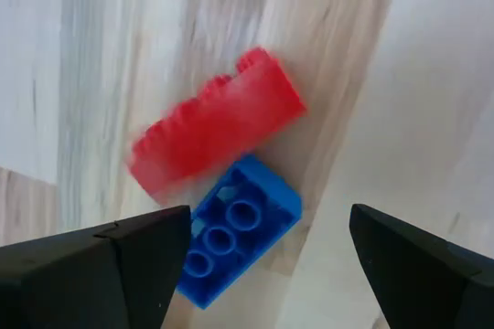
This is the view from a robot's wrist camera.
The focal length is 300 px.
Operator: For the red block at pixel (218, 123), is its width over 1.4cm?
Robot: Yes
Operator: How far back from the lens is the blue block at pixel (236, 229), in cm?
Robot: Close to 12.0cm.
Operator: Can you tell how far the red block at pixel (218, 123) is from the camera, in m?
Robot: 0.107m, roughly.
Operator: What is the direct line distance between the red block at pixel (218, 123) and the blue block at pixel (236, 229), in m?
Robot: 0.044m or so.
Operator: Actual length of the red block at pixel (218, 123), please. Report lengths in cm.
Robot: Maybe 7.1cm.
